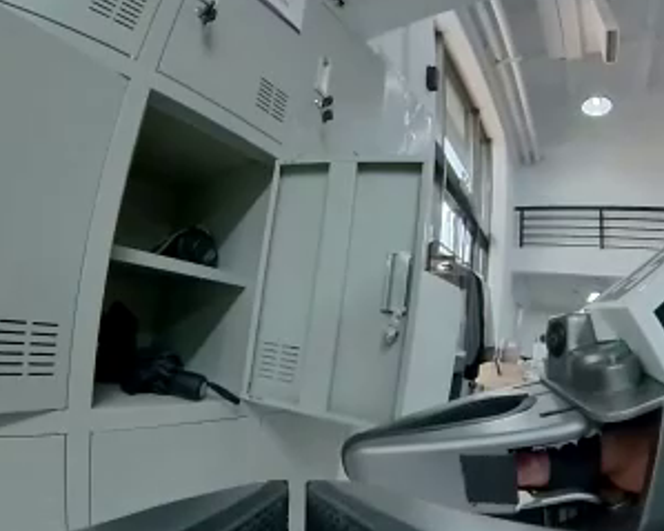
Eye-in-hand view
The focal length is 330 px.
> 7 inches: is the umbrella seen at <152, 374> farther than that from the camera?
Yep.
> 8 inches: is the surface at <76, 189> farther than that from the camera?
Yep.
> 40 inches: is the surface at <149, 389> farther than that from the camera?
Nope.
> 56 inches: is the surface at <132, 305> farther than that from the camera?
Nope.
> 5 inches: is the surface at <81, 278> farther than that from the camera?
Yep.
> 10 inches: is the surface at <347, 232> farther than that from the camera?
Yep.
